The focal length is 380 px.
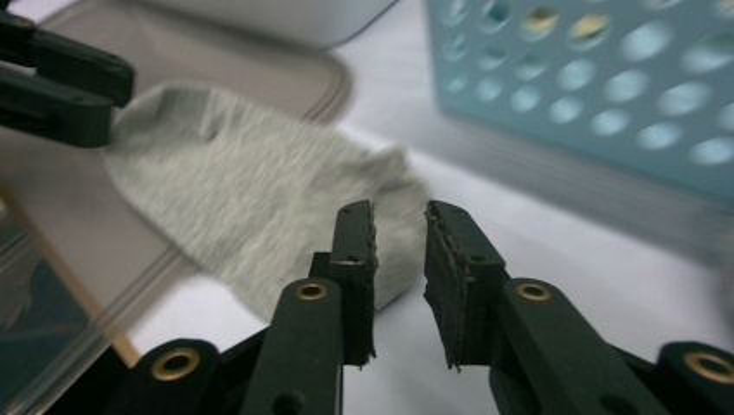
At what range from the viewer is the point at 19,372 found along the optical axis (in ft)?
0.460

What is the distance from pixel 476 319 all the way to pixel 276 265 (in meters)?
0.074

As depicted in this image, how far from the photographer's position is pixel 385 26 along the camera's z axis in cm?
23.3

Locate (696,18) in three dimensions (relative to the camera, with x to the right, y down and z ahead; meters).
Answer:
(0.082, -0.047, 0.093)

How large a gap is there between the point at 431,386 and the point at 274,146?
0.113m

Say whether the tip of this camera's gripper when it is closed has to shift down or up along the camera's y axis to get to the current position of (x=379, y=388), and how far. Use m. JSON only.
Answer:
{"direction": "down", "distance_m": 0.049}

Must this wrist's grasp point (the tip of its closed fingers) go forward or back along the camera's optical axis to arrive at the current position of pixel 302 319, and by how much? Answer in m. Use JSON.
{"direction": "back", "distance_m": 0.053}

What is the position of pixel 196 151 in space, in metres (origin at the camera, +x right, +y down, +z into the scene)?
(-0.082, -0.027, 0.182)

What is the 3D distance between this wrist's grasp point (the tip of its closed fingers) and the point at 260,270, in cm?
5.0

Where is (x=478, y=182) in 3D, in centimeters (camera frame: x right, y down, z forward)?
(4.6, -1.0, 15.3)

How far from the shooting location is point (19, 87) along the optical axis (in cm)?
13.9

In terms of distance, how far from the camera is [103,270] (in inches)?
6.36

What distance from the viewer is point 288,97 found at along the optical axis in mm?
208

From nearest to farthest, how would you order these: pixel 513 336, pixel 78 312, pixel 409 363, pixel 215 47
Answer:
pixel 513 336, pixel 409 363, pixel 78 312, pixel 215 47

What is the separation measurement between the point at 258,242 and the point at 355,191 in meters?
0.040

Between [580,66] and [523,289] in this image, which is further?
[580,66]

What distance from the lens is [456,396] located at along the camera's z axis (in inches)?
4.31

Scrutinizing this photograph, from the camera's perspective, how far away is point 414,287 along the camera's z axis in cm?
11.7

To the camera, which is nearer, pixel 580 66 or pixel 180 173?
pixel 580 66

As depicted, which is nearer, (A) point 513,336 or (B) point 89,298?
(A) point 513,336

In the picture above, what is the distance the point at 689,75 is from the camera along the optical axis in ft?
0.339

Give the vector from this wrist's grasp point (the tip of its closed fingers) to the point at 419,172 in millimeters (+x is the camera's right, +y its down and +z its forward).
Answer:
(14, -22, 49)

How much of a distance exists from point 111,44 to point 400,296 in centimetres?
31.1

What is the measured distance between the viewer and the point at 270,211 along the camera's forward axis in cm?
14.9

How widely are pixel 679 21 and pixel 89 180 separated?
25.2 centimetres

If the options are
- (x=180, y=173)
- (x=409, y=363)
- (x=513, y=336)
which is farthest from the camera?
(x=180, y=173)

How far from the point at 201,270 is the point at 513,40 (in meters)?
0.145
